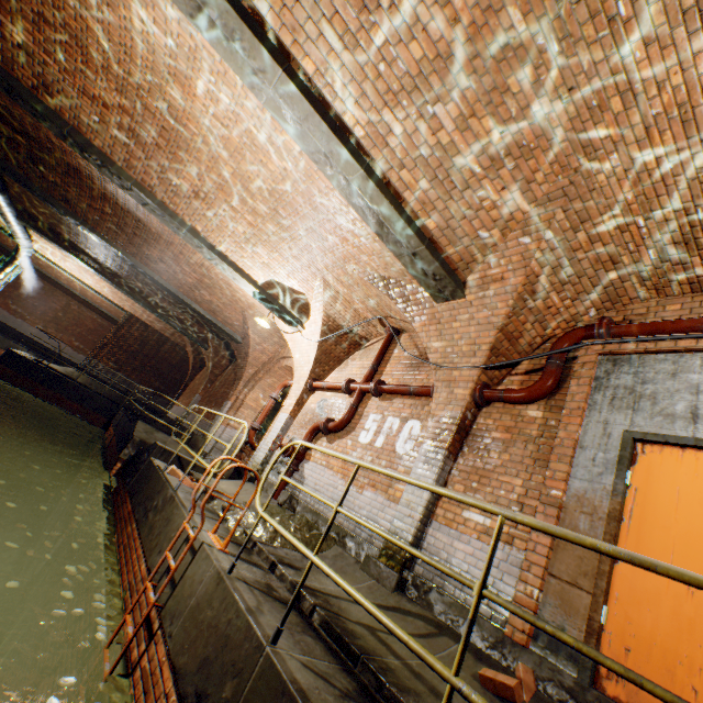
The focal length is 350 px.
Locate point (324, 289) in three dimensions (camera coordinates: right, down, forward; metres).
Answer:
(-0.60, -1.38, 7.80)

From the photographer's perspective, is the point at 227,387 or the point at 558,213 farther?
the point at 227,387

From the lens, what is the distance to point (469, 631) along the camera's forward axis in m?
1.61

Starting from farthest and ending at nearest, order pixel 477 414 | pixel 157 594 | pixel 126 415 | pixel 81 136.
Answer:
pixel 126 415
pixel 81 136
pixel 477 414
pixel 157 594

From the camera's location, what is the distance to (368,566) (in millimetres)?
4512

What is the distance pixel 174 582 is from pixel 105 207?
10.3 m

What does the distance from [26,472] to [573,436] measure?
811 inches

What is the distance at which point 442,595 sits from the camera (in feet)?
12.7

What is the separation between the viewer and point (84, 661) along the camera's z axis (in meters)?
4.03

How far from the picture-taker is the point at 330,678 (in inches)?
90.7

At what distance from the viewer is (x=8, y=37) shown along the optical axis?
5633mm

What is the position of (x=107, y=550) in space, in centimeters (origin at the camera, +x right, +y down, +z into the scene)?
(-370, 302, 533)

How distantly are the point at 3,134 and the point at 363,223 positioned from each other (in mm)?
10341

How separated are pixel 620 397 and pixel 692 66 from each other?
292cm

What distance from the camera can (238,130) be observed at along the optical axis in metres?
5.10

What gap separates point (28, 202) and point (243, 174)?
40.1ft

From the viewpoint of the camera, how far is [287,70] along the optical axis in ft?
12.0

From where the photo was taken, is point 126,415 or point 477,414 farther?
point 126,415

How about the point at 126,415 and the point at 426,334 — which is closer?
the point at 426,334

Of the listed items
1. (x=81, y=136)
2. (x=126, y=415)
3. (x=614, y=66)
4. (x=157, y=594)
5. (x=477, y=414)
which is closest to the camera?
(x=614, y=66)

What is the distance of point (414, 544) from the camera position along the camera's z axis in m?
4.47

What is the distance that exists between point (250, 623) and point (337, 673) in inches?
27.1

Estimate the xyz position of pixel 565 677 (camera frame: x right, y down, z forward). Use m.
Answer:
(1.72, 2.63, 2.84)
